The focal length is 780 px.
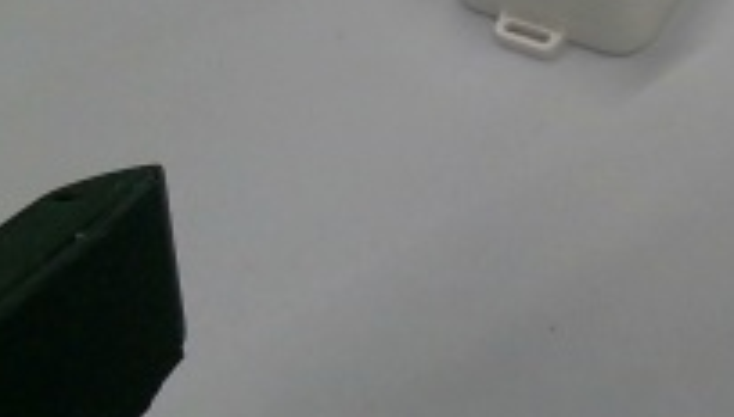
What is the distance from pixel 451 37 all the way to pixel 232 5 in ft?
0.278

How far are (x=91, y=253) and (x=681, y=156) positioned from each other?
0.167 m

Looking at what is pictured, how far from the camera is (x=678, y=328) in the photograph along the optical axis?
179 millimetres

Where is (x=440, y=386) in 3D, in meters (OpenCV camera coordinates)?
(0.018, 0.043, 0.190)

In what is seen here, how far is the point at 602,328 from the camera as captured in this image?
0.185 meters

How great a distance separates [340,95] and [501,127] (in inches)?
2.15

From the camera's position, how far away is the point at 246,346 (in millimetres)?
211

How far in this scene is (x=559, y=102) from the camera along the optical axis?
0.736 ft

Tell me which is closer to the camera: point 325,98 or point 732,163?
point 732,163

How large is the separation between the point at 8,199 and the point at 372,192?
0.117 metres

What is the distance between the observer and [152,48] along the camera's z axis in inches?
11.23

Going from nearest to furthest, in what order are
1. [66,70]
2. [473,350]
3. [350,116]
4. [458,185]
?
1. [473,350]
2. [458,185]
3. [350,116]
4. [66,70]

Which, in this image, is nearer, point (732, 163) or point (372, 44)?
point (732, 163)

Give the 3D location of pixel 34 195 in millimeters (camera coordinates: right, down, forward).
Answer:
(-100, -4, 259)

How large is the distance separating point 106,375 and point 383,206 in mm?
143

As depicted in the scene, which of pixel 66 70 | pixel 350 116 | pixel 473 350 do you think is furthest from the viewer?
pixel 66 70

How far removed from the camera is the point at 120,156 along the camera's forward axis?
0.856 feet

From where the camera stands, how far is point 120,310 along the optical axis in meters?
0.085

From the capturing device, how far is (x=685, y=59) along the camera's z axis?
21.9 cm

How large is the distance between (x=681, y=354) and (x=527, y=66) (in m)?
0.101

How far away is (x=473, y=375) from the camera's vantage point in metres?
0.189

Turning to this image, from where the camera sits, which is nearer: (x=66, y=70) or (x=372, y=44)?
(x=372, y=44)

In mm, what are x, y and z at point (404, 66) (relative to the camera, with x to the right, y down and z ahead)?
(13, -45, 249)
